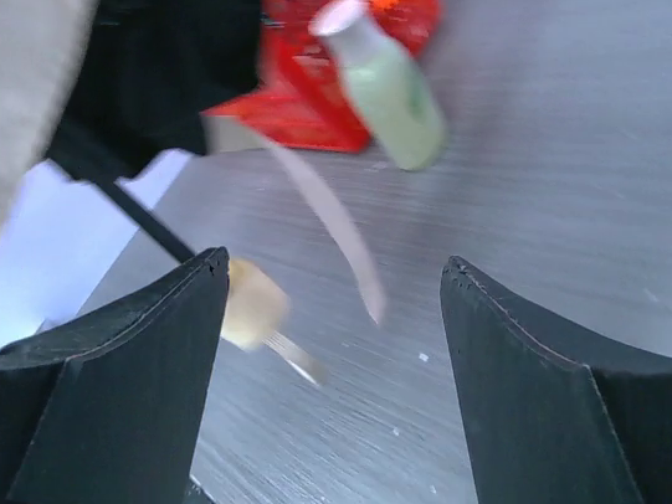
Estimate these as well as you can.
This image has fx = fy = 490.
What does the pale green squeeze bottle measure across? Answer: 7.3cm.
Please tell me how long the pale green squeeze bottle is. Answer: 18.9cm.
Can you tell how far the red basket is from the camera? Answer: 52.2cm.
